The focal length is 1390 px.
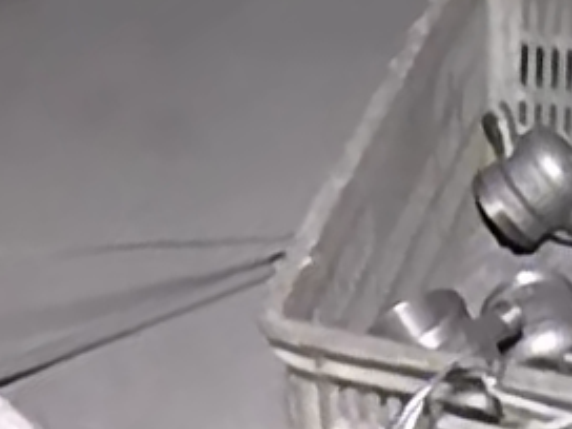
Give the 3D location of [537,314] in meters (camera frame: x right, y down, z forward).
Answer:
(0.180, 0.071, 0.984)

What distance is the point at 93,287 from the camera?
116.9 centimetres

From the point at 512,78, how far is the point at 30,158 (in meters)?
0.602

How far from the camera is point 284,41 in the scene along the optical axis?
68.59 inches

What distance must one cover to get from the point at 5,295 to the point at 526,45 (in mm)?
469

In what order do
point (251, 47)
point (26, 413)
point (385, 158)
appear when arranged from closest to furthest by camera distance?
point (385, 158), point (26, 413), point (251, 47)

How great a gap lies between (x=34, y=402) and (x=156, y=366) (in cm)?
9.8

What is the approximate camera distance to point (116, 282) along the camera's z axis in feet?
3.846

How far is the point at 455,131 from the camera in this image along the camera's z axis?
1.070 meters

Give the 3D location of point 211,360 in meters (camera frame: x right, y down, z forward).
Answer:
(-0.059, 0.116, 1.112)

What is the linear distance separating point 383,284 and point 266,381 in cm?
17.3

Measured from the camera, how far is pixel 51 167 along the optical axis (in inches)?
58.93

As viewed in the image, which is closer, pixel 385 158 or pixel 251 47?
pixel 385 158

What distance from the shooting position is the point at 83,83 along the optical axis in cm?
145.3

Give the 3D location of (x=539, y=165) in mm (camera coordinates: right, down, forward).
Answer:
(201, -40, 1098)

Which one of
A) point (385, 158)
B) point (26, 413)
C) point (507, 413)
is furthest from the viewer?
point (26, 413)

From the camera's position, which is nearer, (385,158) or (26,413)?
(385,158)

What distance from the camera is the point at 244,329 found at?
1126mm

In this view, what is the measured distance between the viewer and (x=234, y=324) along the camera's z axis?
1131 mm

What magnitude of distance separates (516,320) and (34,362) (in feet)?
1.331

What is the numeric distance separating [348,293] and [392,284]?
9.9cm

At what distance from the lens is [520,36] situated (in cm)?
109.9

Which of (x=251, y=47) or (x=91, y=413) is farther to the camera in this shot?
(x=251, y=47)
